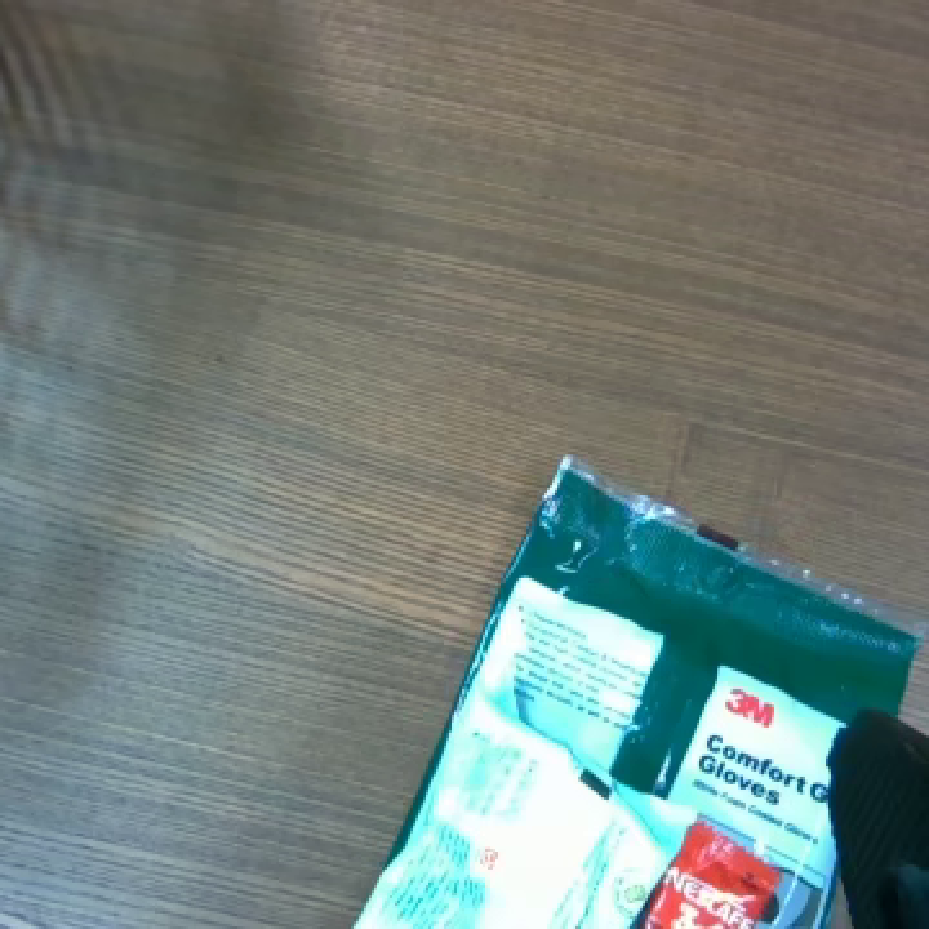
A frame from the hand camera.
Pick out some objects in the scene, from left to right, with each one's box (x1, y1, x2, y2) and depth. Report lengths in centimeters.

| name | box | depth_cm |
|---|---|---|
| white plastic packet | [356, 699, 612, 929] | 25.8 |
| green glove package | [359, 459, 919, 929] | 26.8 |
| white plastic packet | [563, 790, 671, 929] | 25.4 |

